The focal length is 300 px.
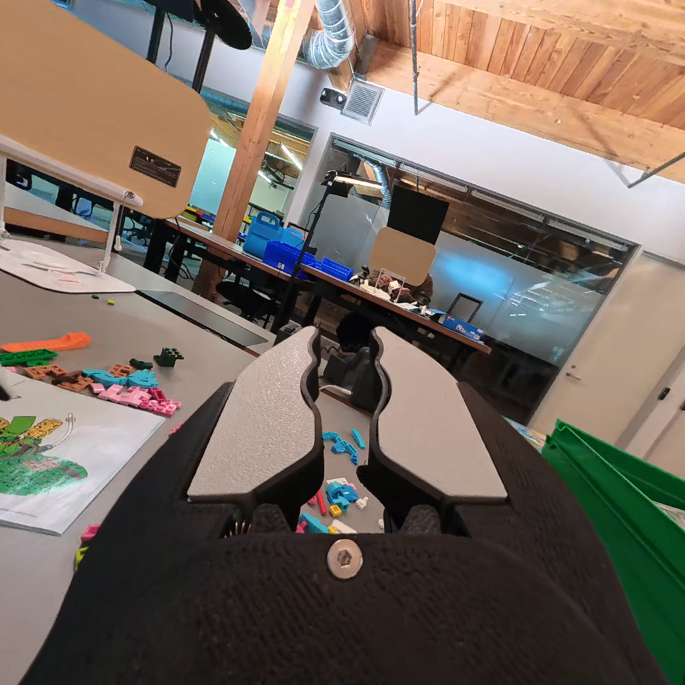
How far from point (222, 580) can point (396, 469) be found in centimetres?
3.8

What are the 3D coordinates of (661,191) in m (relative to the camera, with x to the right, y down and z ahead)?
(3.239, -1.522, 3.049)

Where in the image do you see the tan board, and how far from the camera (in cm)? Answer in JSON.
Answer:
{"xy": [155, 171], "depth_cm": 53.1}

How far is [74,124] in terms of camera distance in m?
0.48

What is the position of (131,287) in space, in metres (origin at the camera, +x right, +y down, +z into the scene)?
(-0.402, -0.103, 0.586)

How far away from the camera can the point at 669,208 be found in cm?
304.9

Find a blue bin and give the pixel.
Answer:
(281,265)

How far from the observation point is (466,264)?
372.0cm

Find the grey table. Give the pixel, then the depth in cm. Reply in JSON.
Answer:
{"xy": [104, 324], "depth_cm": 41.6}

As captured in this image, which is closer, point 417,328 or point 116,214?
point 116,214

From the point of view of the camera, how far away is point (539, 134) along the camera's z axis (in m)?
3.22

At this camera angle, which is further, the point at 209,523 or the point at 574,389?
the point at 574,389

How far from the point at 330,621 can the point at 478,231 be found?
4.21 m

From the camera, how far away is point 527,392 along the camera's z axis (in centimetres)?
368.9

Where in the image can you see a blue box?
[461, 330]

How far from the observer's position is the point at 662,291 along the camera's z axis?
3.18 metres

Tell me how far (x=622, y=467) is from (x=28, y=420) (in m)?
0.64

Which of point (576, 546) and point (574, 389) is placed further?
point (574, 389)

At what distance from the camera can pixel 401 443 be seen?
74 millimetres

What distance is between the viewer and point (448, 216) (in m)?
3.73

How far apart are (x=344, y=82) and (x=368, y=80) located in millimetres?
309
